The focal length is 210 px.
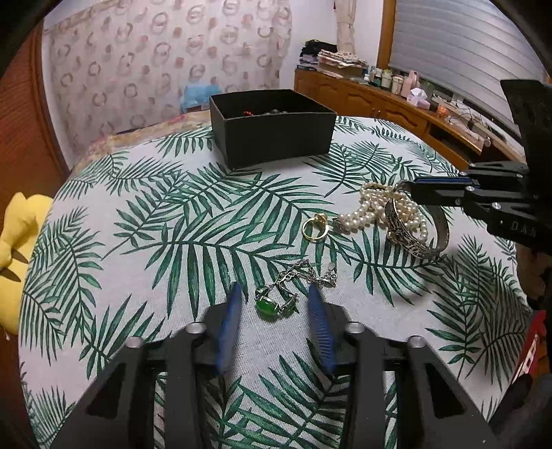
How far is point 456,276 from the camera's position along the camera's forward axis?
0.14 m

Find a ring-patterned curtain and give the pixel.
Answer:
[156,62]

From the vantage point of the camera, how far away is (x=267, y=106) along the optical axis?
0.918 ft

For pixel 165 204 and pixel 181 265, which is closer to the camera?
pixel 181 265

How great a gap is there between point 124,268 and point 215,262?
7.6cm

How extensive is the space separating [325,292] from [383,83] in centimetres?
189.6

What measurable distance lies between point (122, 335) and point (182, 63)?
209.1 cm

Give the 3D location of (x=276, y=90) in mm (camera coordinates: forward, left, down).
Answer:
(268, 0, -219)

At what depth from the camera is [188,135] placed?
0.893 ft

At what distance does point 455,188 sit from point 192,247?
0.20m

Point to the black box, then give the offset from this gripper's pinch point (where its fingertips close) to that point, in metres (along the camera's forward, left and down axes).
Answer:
[276,138], offset (0.074, -0.001, -0.135)

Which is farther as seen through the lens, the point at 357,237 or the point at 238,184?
the point at 238,184

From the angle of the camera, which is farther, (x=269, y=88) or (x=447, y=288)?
(x=269, y=88)

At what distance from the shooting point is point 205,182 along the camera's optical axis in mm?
199

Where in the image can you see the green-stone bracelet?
(276,301)

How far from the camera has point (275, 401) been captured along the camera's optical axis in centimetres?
8.8

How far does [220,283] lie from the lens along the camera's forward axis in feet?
0.43

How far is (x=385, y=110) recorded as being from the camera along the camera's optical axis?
42.96 inches

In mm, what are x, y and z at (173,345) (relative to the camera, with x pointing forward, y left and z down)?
(65, 38, 41)

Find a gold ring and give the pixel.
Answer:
(313, 228)

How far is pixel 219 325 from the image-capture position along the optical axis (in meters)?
0.08
